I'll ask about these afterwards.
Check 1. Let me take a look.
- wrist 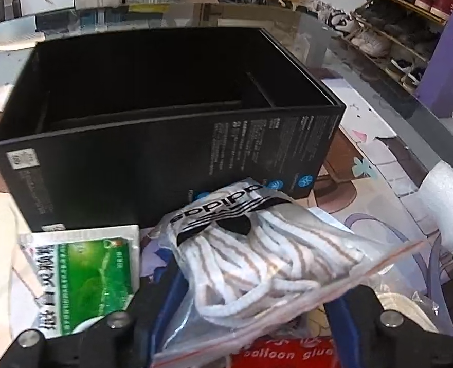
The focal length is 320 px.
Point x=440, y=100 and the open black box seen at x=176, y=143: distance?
149.8cm.
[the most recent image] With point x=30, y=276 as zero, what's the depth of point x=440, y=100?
103.9cm.
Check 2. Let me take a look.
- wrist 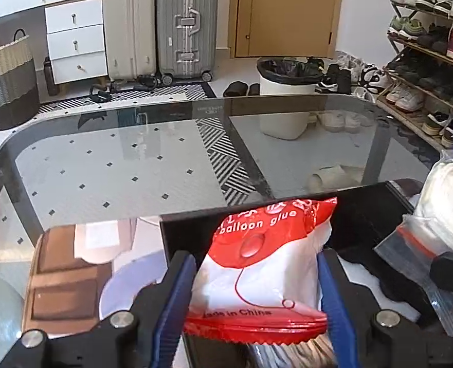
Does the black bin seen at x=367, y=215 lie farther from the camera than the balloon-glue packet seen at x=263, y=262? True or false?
True.
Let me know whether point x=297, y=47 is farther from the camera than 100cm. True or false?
True.
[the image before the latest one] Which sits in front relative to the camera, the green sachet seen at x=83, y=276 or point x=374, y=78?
The green sachet seen at x=83, y=276.
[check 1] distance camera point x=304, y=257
9.1cm.
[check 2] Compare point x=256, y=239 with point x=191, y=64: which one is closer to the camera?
Point x=256, y=239.
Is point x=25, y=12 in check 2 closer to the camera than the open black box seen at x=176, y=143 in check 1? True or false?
False.
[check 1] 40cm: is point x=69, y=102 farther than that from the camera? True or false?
False.
